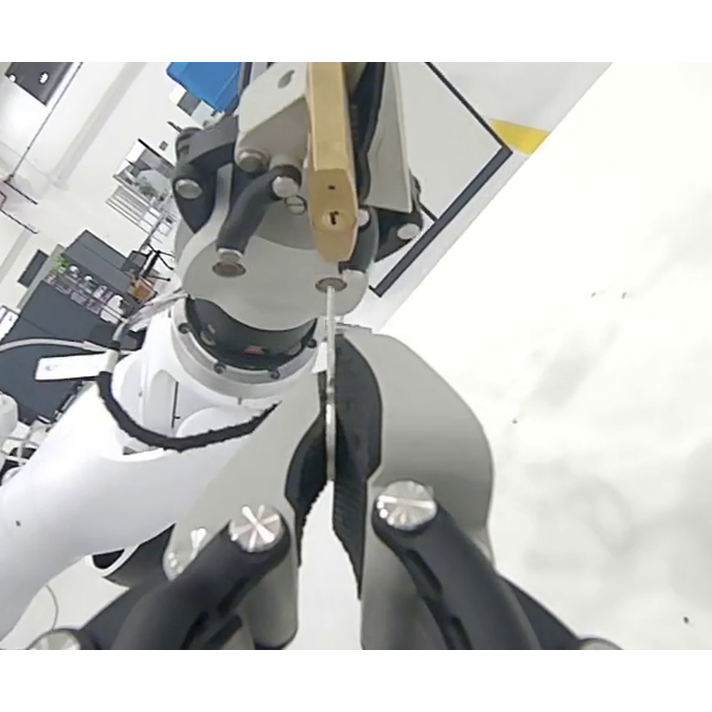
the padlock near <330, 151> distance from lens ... 13 centimetres
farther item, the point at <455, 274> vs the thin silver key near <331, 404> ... The point at <455, 274>
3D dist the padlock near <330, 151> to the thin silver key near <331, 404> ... 6 centimetres
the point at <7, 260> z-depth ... 559 centimetres
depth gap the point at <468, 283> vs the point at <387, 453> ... 41 centimetres
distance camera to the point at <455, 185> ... 224 centimetres
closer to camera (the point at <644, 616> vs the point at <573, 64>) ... The point at <644, 616>
